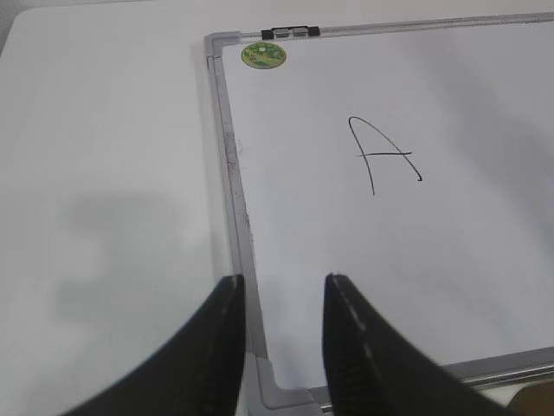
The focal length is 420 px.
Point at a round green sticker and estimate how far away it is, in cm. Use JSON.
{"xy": [262, 55], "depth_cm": 52.8}
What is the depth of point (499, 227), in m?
0.381
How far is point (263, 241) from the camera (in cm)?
36.6
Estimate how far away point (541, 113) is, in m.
0.475
